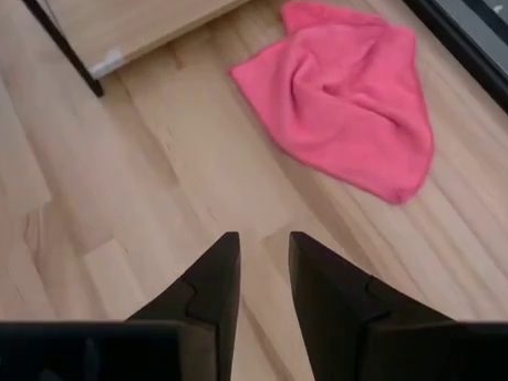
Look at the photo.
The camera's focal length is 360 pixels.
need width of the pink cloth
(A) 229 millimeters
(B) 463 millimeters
A
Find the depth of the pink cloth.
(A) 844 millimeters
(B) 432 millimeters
B
